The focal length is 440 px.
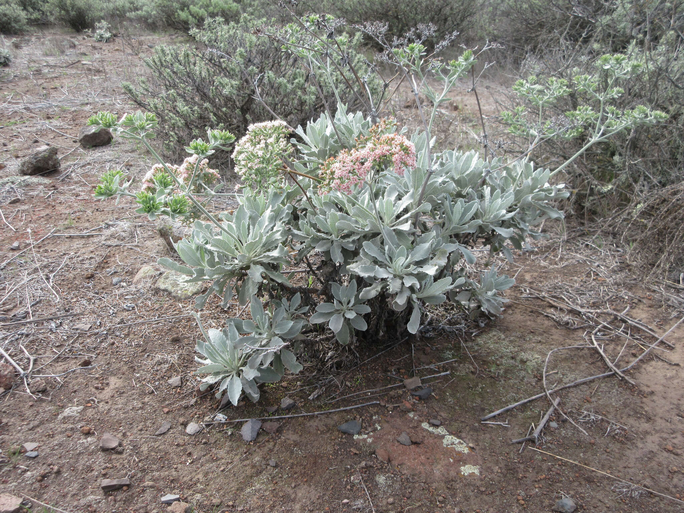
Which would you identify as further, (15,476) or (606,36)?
(606,36)

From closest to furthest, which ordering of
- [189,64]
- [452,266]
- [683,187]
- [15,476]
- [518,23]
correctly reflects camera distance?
[15,476] < [452,266] < [683,187] < [189,64] < [518,23]

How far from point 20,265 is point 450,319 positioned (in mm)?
3095

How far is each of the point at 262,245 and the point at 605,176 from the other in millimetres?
3730

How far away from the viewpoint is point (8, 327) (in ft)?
8.75

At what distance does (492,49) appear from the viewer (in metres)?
10.3

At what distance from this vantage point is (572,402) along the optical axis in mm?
2350

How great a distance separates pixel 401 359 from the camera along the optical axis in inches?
103

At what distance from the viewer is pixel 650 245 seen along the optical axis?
3.46 m

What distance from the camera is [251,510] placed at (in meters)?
1.80

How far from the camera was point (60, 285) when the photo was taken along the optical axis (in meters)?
3.07

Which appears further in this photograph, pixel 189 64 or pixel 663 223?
pixel 189 64

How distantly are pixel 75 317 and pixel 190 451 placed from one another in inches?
53.5

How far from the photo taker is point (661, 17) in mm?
4797

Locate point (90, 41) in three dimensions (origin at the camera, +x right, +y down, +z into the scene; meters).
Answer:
(-5.57, -4.75, 9.79)

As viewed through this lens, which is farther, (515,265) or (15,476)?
(515,265)

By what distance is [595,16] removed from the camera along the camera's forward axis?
6195 mm

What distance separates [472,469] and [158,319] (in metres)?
2.06

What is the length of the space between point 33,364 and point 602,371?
323 centimetres

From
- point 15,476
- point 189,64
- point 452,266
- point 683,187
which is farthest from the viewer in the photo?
point 189,64

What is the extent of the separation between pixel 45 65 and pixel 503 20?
937 centimetres

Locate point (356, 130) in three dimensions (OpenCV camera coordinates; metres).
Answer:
(0.08, -0.73, 2.58)

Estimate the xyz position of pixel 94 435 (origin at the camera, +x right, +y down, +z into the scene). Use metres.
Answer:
(-1.16, 0.84, 2.08)
